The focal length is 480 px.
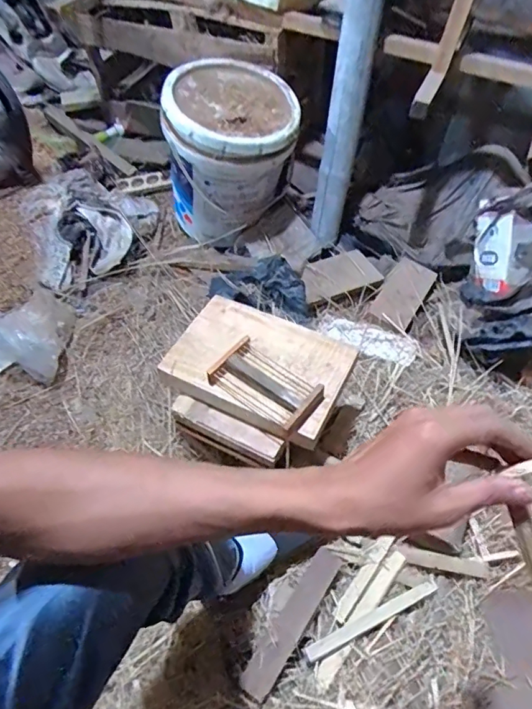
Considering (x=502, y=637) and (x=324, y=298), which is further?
(x=324, y=298)

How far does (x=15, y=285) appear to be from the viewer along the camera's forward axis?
106.0 centimetres

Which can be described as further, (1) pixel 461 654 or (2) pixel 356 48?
(2) pixel 356 48

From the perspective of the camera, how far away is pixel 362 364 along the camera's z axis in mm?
1018

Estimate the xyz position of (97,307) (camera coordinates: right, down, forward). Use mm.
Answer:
(-371, -103, 1055)

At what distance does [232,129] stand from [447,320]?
0.648 m

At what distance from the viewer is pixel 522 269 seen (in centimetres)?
107.9

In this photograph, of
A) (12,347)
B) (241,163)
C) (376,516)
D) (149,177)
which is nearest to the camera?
(376,516)

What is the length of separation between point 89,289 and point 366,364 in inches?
24.98

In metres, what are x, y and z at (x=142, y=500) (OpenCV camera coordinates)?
(-0.077, 0.091, 0.299)

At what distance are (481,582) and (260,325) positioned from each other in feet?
1.807

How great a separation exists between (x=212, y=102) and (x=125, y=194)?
1.182 feet

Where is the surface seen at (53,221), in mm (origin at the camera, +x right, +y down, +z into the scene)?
(-499, -311, 1123)

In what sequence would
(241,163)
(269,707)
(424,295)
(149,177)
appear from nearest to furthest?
(269,707) → (241,163) → (424,295) → (149,177)

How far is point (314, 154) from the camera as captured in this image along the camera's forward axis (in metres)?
1.452

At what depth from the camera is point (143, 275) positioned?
3.662 ft

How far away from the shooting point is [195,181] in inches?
42.30

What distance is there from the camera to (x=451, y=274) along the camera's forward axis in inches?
46.85

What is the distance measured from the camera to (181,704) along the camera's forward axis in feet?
2.121

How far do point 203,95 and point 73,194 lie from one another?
0.391 metres

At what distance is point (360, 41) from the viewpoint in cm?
96.9

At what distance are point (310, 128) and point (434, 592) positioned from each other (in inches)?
47.97
